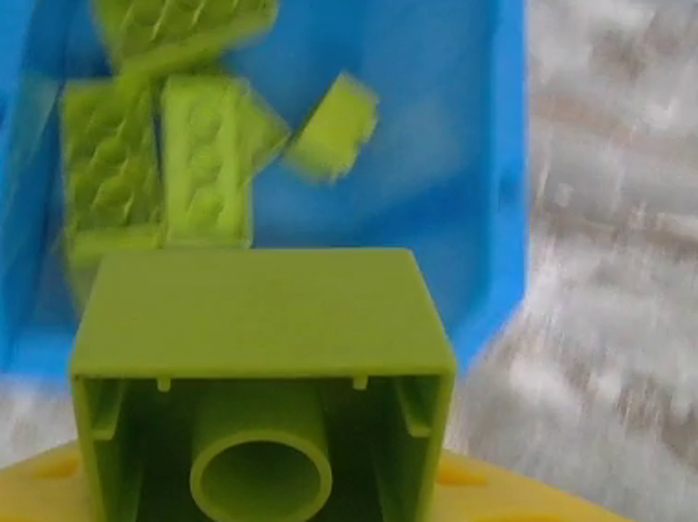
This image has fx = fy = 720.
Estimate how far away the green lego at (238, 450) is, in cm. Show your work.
Actual span ≈ 2.9 cm
Opposite edges: (83, 450), (438, 450)
Span in pixels = 438 - 83 = 355 px
Depth = focal length * actual span / span in pixels = 720 * 2.9 / 355 = 5.9 cm
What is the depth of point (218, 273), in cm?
7.0
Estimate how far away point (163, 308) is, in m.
0.064
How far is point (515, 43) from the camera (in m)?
0.211
